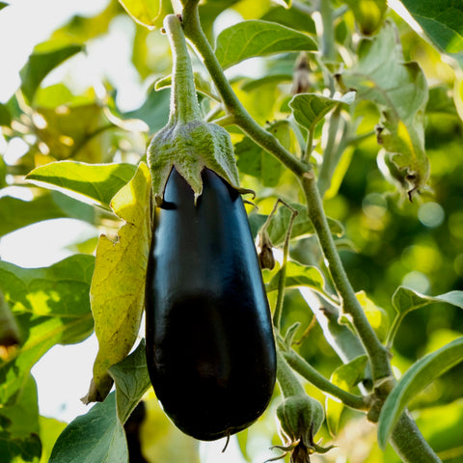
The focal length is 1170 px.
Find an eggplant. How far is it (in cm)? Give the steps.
Pixel: (207, 313)
Edge pixels: (204, 170), (217, 438)
Apparent size = √((217 − 204)² + (438 − 170)²) = 268 px
Actual size ≈ 15.1 cm
Distance = focal length × actual size / apparent size = 1170 × 15.1 / 268 = 65.9 cm
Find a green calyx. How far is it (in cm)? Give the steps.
Pixel: (188, 130)
Edge pixels: (173, 14), (196, 198)
Apparent size = √((196 − 173)² + (198 − 14)²) = 185 px
Actual size ≈ 11.3 cm
Distance = focal length × actual size / apparent size = 1170 × 11.3 / 185 = 71.5 cm
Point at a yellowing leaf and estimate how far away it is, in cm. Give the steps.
Pixel: (121, 280)
Edge pixels: (99, 399), (142, 162)
Apparent size = √((142 − 99)² + (399 − 162)²) = 241 px
Actual size ≈ 15.0 cm
Distance = focal length × actual size / apparent size = 1170 × 15.0 / 241 = 72.8 cm
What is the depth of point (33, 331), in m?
0.970
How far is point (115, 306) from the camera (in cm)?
71.5
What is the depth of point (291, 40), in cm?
93.8
